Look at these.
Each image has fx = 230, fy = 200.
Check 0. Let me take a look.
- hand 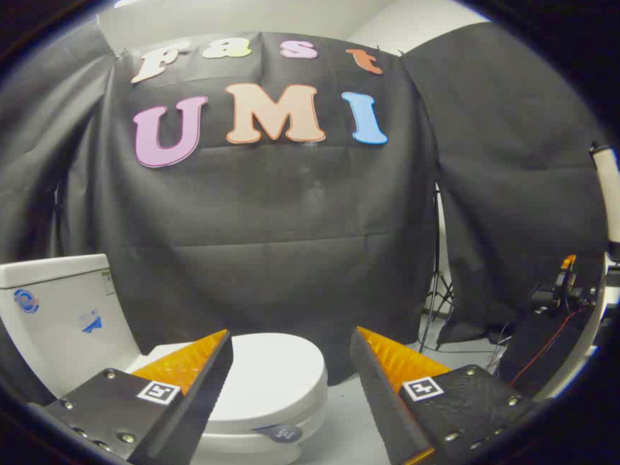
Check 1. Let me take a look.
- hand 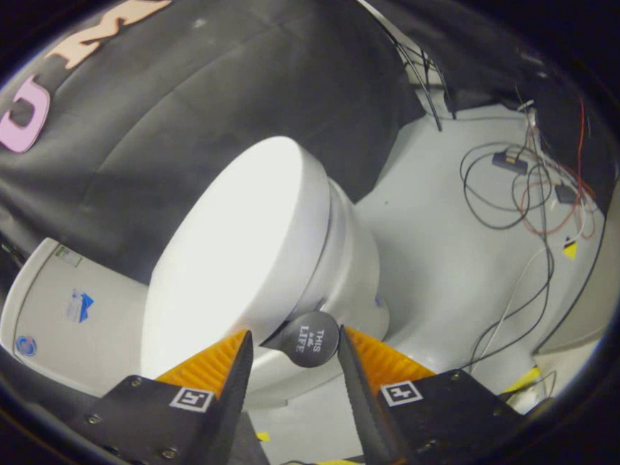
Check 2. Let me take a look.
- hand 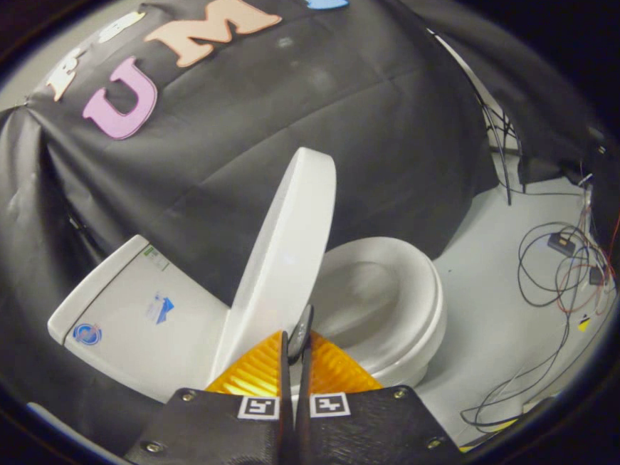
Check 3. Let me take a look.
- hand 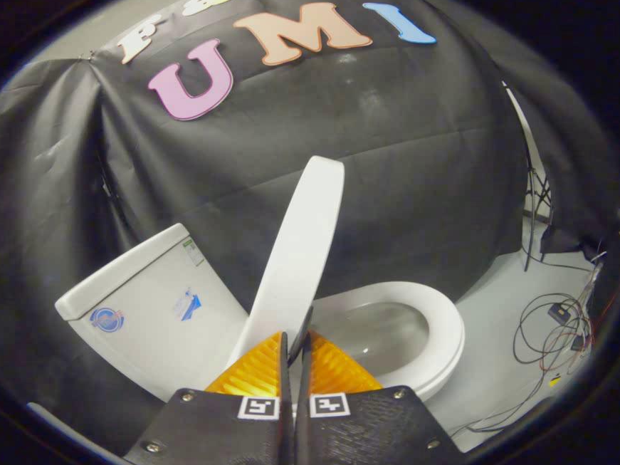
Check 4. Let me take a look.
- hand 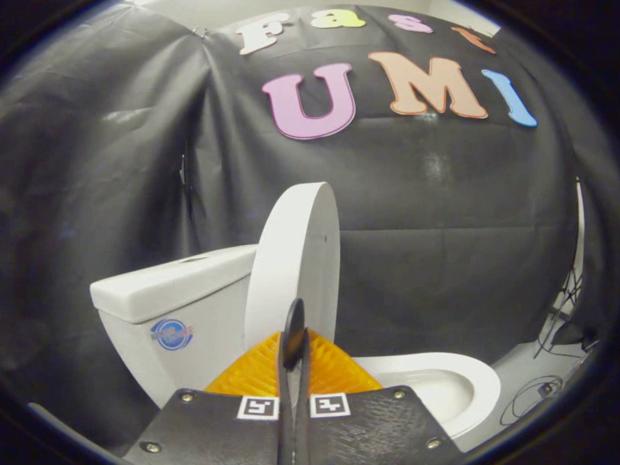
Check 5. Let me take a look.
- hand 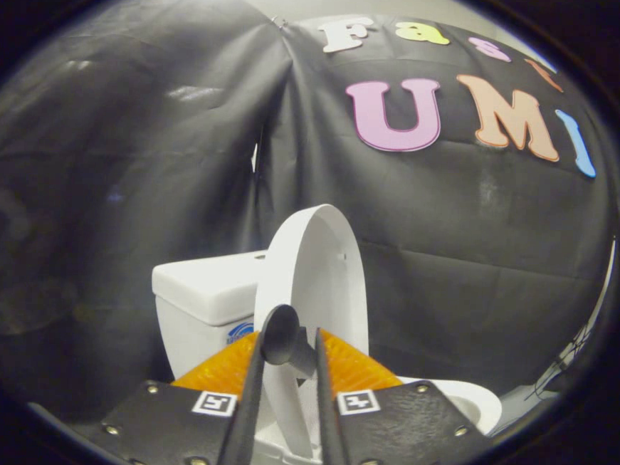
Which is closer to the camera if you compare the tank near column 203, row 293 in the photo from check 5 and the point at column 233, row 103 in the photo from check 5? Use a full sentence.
Between the tank near column 203, row 293 in the photo from check 5 and the point at column 233, row 103 in the photo from check 5, the one that comes first in depth is the tank near column 203, row 293 in the photo from check 5.
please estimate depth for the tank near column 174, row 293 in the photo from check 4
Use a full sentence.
The z-distance from the camera to the tank near column 174, row 293 in the photo from check 4 is 0.184m.
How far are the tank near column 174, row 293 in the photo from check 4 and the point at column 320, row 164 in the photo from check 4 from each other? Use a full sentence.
The segment joining the tank near column 174, row 293 in the photo from check 4 and the point at column 320, row 164 in the photo from check 4 has a length of 0.597m.
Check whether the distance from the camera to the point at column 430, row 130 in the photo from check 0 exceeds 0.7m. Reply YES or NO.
YES.
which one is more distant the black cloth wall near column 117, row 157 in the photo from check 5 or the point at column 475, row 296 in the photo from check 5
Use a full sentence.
Between the black cloth wall near column 117, row 157 in the photo from check 5 and the point at column 475, row 296 in the photo from check 5, the more distant from the lens is the point at column 475, row 296 in the photo from check 5.
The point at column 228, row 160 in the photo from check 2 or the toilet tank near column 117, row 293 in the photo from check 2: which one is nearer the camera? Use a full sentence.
Between the point at column 228, row 160 in the photo from check 2 and the toilet tank near column 117, row 293 in the photo from check 2, the one more in the foreground is the toilet tank near column 117, row 293 in the photo from check 2.
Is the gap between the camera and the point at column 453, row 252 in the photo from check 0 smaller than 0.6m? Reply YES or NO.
NO.
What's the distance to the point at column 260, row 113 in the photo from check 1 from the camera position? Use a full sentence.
The distance from the camera to the point at column 260, row 113 in the photo from check 1 comes out to 0.503m.
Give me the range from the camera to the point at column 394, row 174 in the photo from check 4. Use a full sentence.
The point at column 394, row 174 in the photo from check 4 is at a depth of 0.608m.
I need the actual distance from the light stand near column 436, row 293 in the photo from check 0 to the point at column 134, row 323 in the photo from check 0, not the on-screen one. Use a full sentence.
The light stand near column 436, row 293 in the photo from check 0 and the point at column 134, row 323 in the photo from check 0 are 1.262m apart.
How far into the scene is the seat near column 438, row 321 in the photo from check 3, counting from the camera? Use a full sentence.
The seat near column 438, row 321 in the photo from check 3 sits 0.312m from the camera.
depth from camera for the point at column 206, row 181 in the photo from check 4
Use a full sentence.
The point at column 206, row 181 in the photo from check 4 has a depth from the camera of 0.664m.
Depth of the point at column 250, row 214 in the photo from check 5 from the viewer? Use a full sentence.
The distance between the lens and the point at column 250, row 214 in the photo from check 5 is 0.639m.
